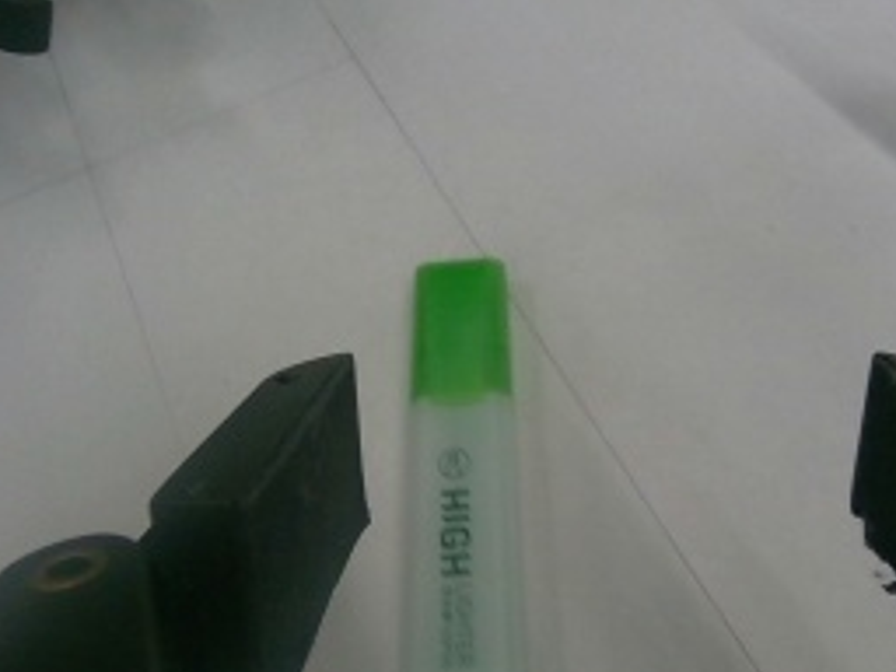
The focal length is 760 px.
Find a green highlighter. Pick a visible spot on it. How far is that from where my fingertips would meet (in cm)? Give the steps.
Where the fingertips would meet: pixel (600, 418), depth ≈ 11.2 cm
Green highlighter: pixel (463, 502), depth ≈ 16.1 cm
Ahead = object depth − fingertip depth = 16.1 − 11.2 = 4.9 cm
Right of the fingertips ≈ -2.5 cm
Down from the fingertips ≈ 2.1 cm
Total distance = √(ahead² + right² + down²) = √(4.9² + (-2.5)² + 2.1²) = 5.9 cm
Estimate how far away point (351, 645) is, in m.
0.16
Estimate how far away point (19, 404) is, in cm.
19.8
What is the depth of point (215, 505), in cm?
6.7
